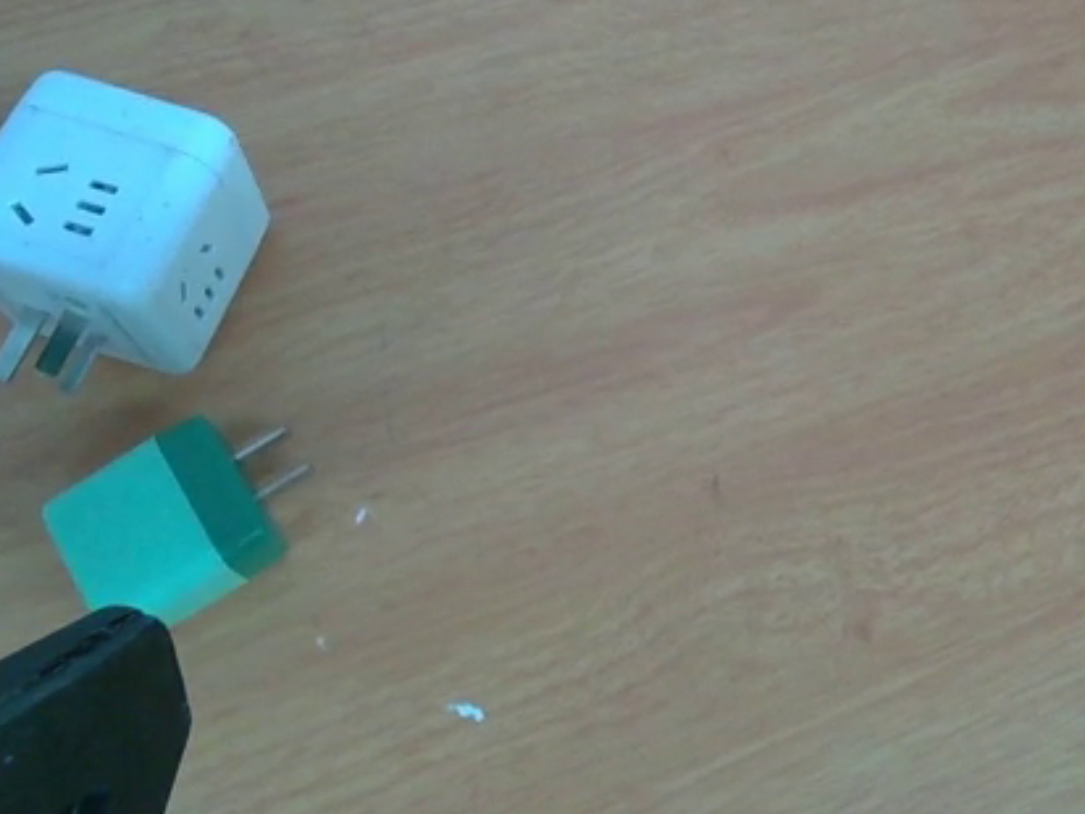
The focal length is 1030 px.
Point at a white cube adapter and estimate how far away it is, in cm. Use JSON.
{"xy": [109, 221], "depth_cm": 25.3}
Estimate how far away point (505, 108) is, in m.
0.347
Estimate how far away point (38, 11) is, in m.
0.343
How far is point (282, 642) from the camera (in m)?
0.270
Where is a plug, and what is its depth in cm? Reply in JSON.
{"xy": [166, 531], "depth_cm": 25.3}
